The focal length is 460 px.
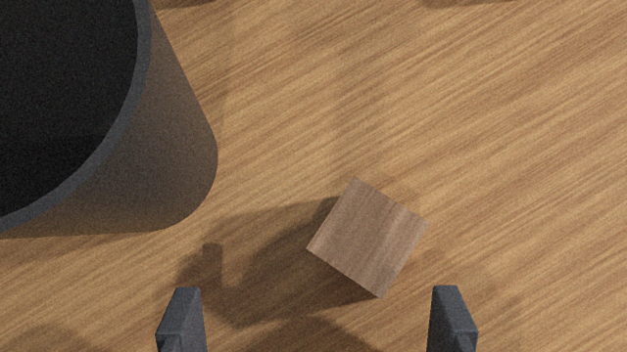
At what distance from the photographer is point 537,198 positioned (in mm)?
166

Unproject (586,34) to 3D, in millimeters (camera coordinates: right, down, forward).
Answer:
(105, -54, 179)

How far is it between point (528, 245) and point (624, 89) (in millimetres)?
70

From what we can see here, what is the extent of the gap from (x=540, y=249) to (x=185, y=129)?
126mm

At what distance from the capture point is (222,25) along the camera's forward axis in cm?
19.5

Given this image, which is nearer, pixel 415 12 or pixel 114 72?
pixel 114 72

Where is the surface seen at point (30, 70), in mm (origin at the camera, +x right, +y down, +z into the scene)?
(-91, -34, 150)

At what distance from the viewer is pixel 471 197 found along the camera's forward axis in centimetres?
16.9

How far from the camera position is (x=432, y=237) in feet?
0.547

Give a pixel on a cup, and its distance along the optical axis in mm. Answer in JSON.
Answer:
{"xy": [75, 109], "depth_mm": 171}

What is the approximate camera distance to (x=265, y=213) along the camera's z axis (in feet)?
0.574

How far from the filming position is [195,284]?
0.562 ft

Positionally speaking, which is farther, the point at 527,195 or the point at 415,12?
the point at 415,12

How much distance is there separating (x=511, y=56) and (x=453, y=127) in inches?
1.47

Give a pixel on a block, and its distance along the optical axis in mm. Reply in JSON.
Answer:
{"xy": [368, 237], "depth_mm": 142}

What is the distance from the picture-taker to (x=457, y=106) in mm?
177

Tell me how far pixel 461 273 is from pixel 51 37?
0.156 meters

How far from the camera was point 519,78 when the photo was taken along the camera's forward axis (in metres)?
0.177
